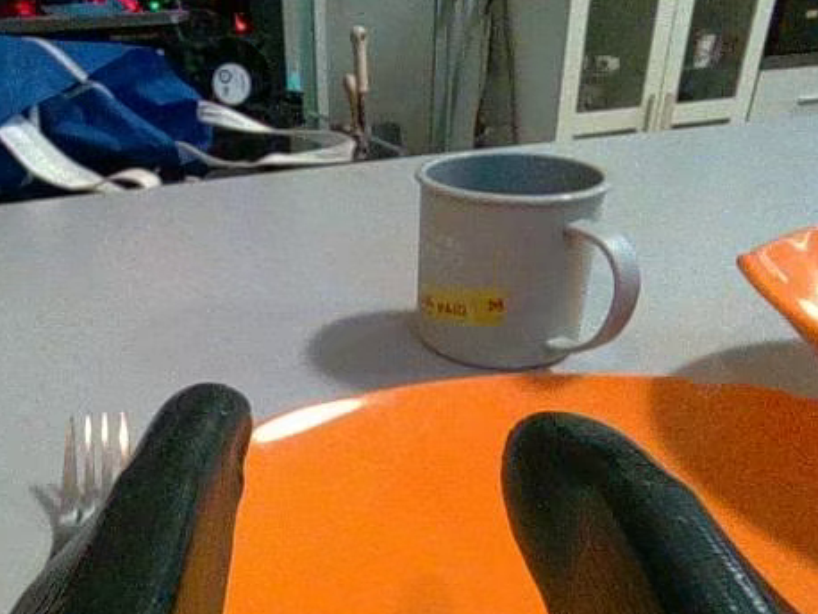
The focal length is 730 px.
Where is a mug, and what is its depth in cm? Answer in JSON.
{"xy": [509, 231], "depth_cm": 29.0}
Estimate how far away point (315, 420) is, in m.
0.26
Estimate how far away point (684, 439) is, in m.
0.26
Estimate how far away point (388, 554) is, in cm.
21.3
